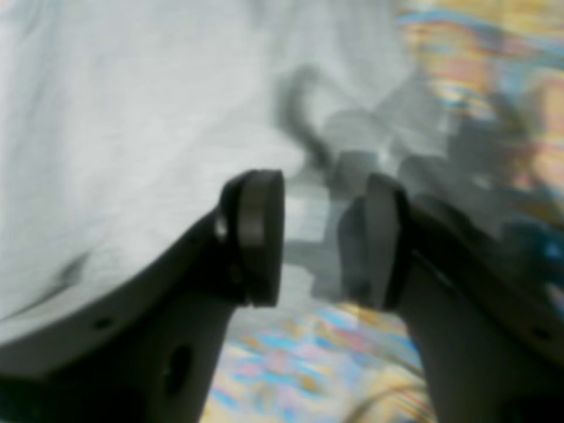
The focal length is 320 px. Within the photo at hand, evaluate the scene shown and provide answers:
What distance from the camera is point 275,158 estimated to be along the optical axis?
20.4 centimetres

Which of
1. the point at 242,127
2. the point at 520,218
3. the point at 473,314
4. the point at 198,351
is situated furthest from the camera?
the point at 242,127

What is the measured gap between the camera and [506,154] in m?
0.159

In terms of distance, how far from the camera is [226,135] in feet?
0.715

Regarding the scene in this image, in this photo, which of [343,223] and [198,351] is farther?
[343,223]

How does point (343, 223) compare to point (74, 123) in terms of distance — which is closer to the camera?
point (343, 223)

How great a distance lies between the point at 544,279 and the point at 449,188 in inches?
2.59

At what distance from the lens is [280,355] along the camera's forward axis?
0.192 m

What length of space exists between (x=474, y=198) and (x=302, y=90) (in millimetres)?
120

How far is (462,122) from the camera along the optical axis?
0.552 ft

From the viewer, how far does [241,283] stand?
96mm

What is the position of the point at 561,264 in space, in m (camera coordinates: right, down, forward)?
(0.141, 0.027, 0.146)

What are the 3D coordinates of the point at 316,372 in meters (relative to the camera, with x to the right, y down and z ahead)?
(0.020, 0.092, 0.184)

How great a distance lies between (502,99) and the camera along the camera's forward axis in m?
0.161

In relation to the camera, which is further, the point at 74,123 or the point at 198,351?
the point at 74,123

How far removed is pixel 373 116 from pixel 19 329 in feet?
0.983

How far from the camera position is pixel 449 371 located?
69 millimetres

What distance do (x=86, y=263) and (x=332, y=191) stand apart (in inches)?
7.31

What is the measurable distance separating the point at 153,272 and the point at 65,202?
0.754 ft

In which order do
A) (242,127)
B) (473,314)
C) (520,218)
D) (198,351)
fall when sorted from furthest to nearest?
1. (242,127)
2. (520,218)
3. (198,351)
4. (473,314)

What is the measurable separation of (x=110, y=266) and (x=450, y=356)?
0.763 ft

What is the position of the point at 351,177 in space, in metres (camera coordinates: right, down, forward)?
(0.041, -0.020, 0.187)

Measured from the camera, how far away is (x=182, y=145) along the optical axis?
9.01 inches
